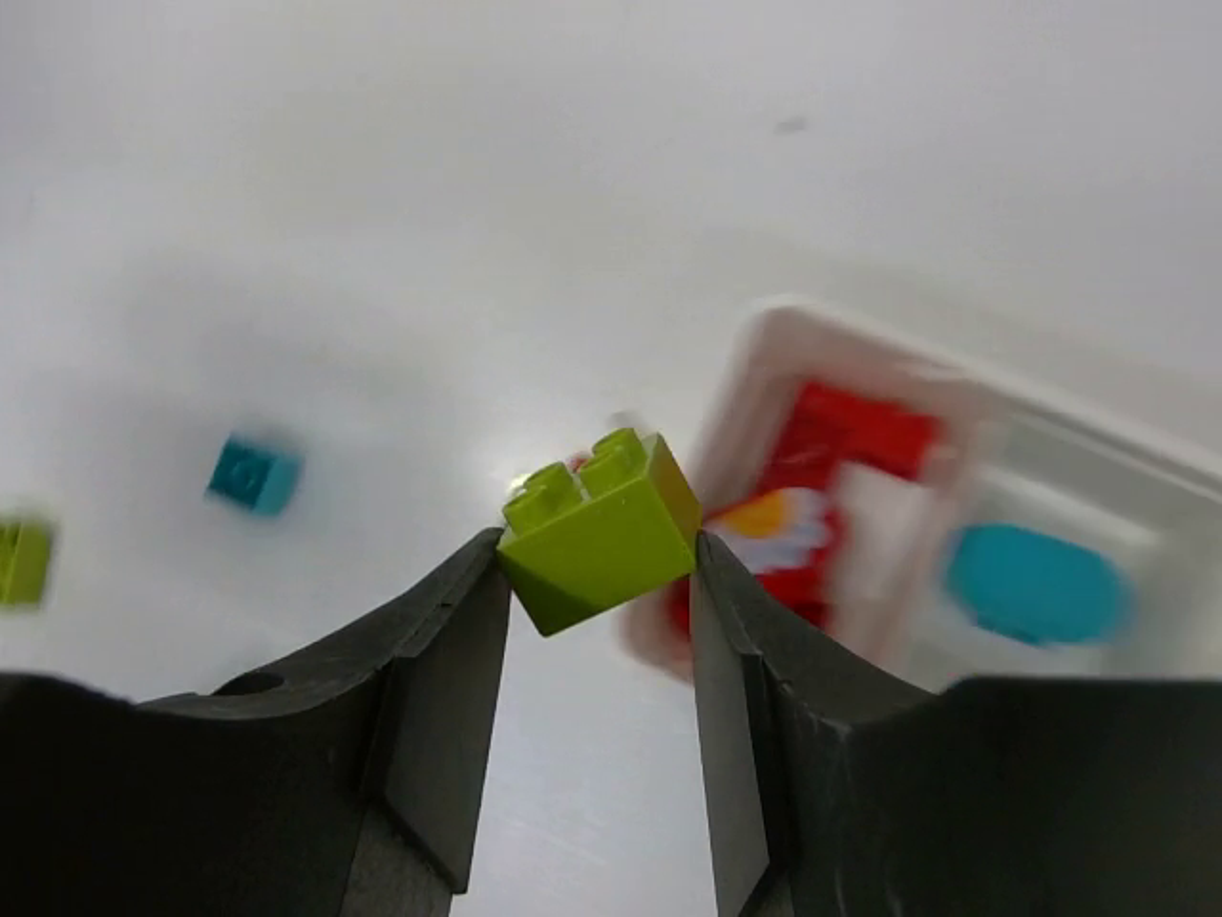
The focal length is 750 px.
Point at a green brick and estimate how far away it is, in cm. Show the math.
Position in the image: (23, 535)
Opposite edges: (26, 518), (26, 604)
Span in pixels = 604 - 518 = 86 px
True span ~ 4.6 cm
Depth = focal length * true span / span in pixels = 750 * 4.6 / 86 = 40.1 cm
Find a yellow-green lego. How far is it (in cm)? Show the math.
Position in the image: (596, 535)
Opposite edges: (508, 574), (686, 485)
Span in pixels = sqrt((686 - 508)**2 + (574 - 485)**2) = 199 px
True span ~ 3.6 cm
Depth = focal length * true span / span in pixels = 750 * 3.6 / 199 = 13.6 cm
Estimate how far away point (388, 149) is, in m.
0.388
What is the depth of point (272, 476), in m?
0.361
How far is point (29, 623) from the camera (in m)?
0.397
